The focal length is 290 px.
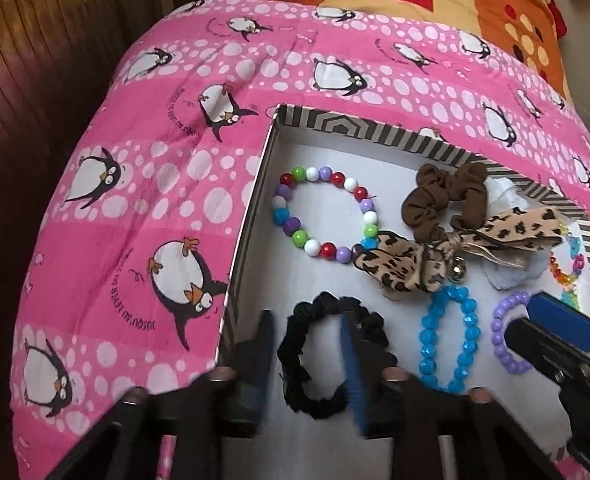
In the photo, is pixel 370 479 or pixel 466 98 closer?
pixel 370 479

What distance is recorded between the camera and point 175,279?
0.153 metres

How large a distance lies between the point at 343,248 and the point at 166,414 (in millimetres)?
128

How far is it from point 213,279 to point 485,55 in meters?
0.419

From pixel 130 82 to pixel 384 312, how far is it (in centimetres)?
28.1

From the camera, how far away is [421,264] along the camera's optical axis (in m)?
0.142

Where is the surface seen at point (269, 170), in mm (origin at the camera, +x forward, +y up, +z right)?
(170, 42, -16)

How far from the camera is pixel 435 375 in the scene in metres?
0.145

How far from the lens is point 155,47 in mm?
225

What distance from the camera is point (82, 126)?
325mm

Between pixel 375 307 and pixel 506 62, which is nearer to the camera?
pixel 375 307

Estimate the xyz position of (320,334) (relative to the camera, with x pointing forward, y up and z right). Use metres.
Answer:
(0.150, -0.051, 0.014)

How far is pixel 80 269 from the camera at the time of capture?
0.143 m

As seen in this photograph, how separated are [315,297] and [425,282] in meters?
0.059

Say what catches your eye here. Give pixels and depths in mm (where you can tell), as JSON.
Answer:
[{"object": "brown scrunchie", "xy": [444, 200], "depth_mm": 166}, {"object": "black scrunchie", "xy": [328, 362], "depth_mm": 144}, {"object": "multicolour bead bracelet", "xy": [323, 213]}, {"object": "blue bead bracelet", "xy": [449, 340]}, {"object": "striped box", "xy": [332, 122], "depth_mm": 181}, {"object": "purple bead bracelet", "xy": [498, 334]}]

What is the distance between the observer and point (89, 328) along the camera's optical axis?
0.431 feet

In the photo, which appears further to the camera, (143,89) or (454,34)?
(454,34)

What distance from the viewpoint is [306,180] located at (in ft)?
0.624
